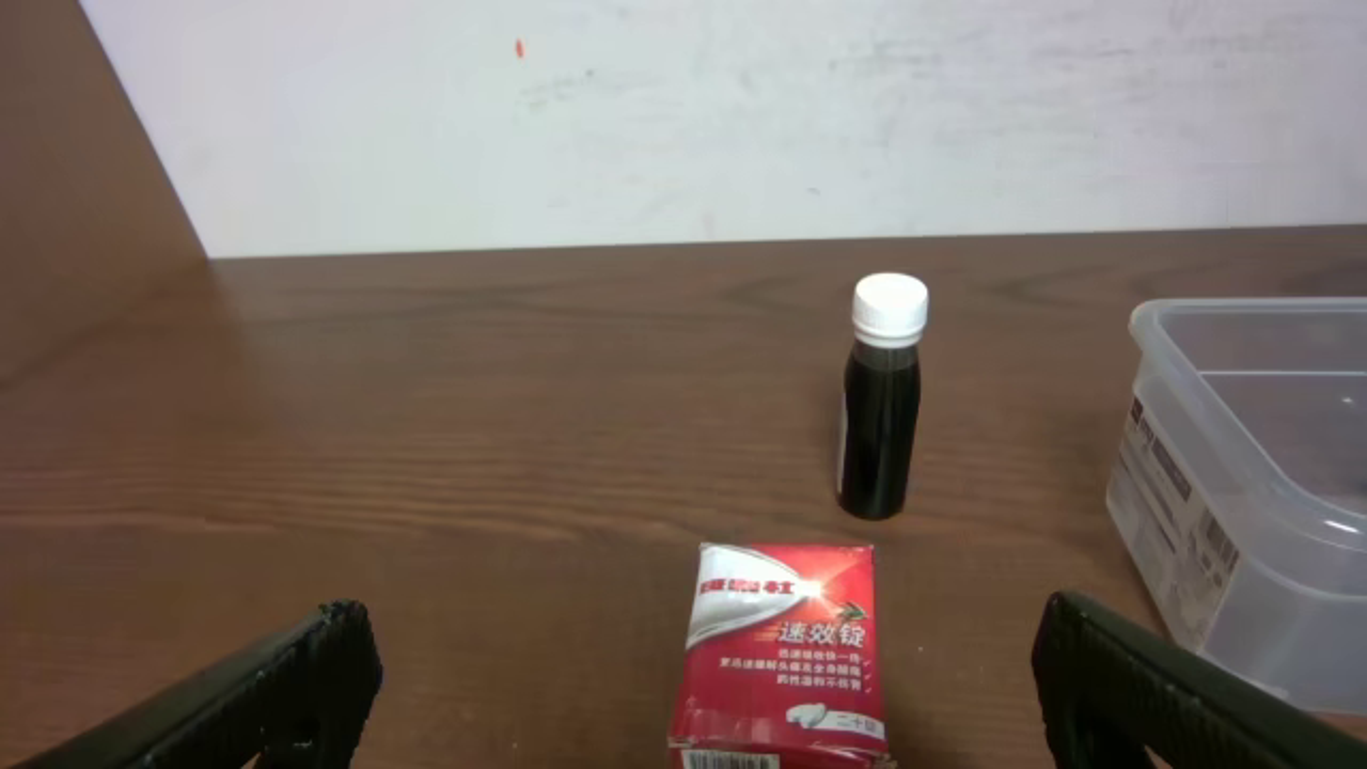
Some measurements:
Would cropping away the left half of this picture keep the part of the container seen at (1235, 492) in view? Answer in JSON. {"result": "yes"}
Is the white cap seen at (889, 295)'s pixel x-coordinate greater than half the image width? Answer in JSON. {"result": "yes"}
